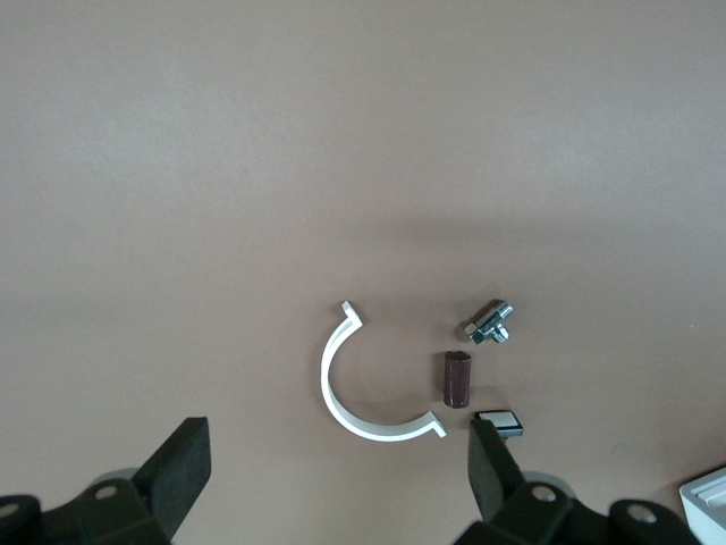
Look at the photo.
From the viewpoint of this photo, pixel (8, 275) is 46 centimeters away.
The Euclidean distance from pixel (246, 335) to pixel (8, 275) measures 25 centimeters.
As the crow flies, pixel (563, 442) to pixel (368, 459) is 25 centimeters.
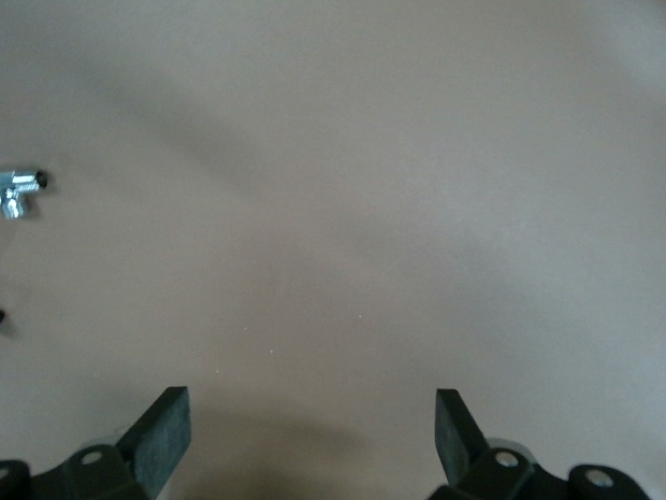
From the viewpoint of this photo, pixel (538, 84) is 35 centimeters away.
The Euclidean distance from pixel (328, 342) to pixel (622, 400) measures 35 centimeters.
As the crow flies, pixel (538, 84) to pixel (319, 252) is 24 centimeters.
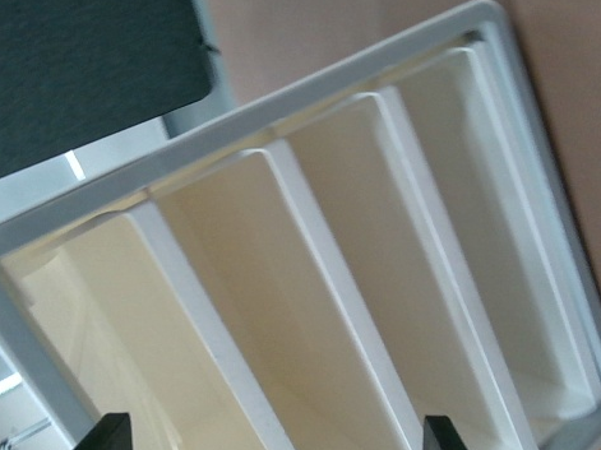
From the viewpoint of this photo, pixel (481, 103) is 29 centimeters away.
The Euclidean distance from pixel (564, 100) to pixel (578, 383) measures 19 centimeters.
As the crow flies, pixel (443, 312) to pixel (481, 103) is 13 centimeters.
